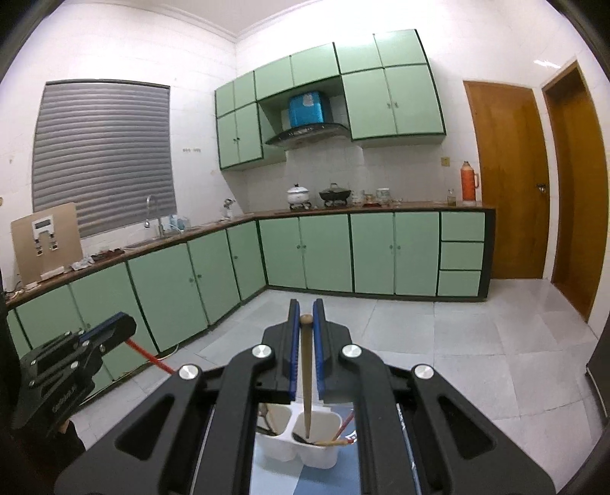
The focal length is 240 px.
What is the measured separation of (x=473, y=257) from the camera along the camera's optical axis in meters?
1.47

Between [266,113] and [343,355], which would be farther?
[266,113]

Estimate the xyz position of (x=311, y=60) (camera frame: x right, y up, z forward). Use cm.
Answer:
(5.2, 176.2, 165.4)

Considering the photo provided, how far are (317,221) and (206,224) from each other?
1152 millimetres

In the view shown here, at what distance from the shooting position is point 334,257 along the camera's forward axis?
6.665ft

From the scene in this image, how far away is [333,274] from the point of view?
2.08m

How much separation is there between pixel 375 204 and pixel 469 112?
1404 mm

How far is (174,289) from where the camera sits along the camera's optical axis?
1441 mm

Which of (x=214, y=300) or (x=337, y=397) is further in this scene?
(x=214, y=300)

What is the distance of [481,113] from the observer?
1481 millimetres

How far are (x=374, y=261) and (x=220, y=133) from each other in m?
2.17

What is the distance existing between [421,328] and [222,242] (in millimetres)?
1680

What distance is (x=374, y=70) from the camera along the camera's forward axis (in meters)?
1.47

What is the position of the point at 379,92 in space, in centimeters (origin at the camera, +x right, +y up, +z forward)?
(60.5, 127.4, 152.3)

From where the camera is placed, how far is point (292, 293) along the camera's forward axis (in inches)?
90.49

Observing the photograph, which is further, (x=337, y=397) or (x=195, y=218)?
(x=195, y=218)

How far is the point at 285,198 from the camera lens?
268.8 cm
